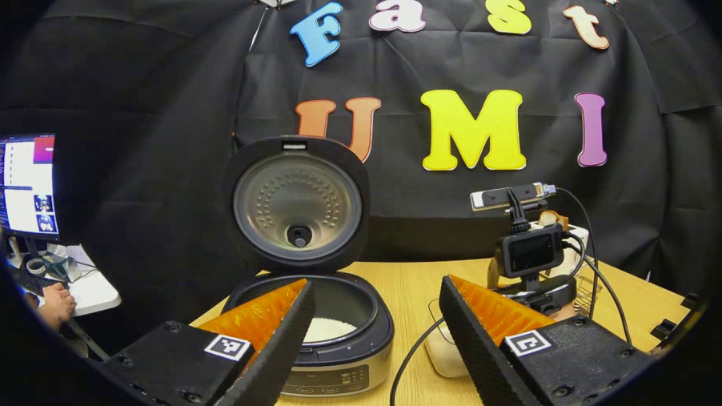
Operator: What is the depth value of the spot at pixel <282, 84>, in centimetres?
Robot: 87.4 centimetres
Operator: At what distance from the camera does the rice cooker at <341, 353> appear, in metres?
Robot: 0.219 metres
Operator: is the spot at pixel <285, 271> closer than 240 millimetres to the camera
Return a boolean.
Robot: false
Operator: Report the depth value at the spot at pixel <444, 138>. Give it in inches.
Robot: 29.6 inches
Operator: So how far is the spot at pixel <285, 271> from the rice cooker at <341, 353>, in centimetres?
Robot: 20.8 centimetres
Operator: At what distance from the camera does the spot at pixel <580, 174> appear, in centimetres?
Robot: 60.4 centimetres
